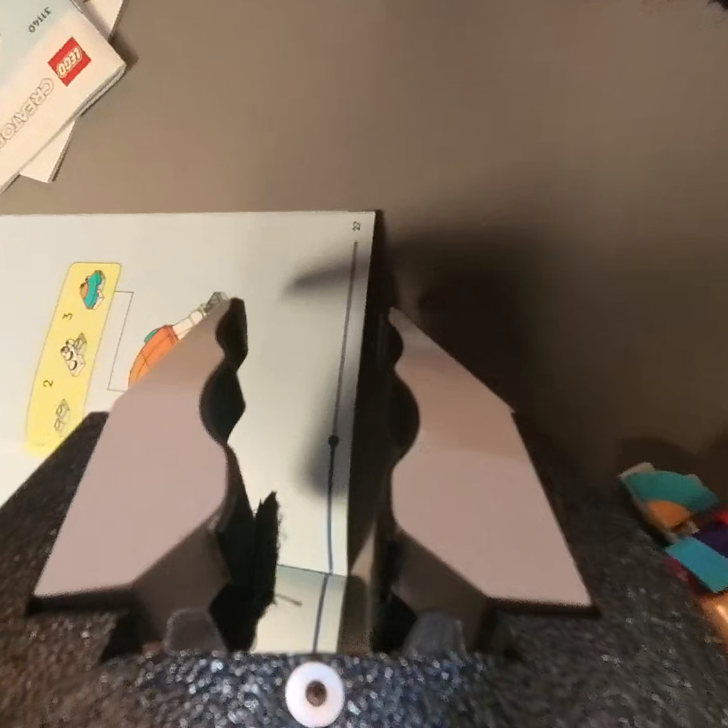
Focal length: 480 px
Q: What is the depth value of the open instruction booklet at (140, 345)?
[1] 36 mm
[2] 343 mm
[3] 162 mm
[4] 76 mm
A: 3
Q: Assess if the spot at (381, 629) is at a larger distance from the camera than the spot at (155, 80).
[1] Yes
[2] No
A: 2
Q: Can you tell how far the spot at (15, 223) is from the camera?
[1] 41 mm
[2] 86 mm
[3] 183 mm
[4] 19 mm
A: 3
Q: What's the depth of the spot at (651, 525) in this frame?
[1] 211 mm
[2] 297 mm
[3] 417 mm
[4] 150 mm
A: 4
Q: What depth would a depth sensor at the camera report for the spot at (649, 480)?
[1] 143 mm
[2] 205 mm
[3] 296 mm
A: 1
Q: camera to the spot at (185, 204) distance pls
[1] 178 mm
[2] 320 mm
A: 1
Q: Estimate depth: the spot at (159, 394).
[1] 159 mm
[2] 94 mm
A: 2
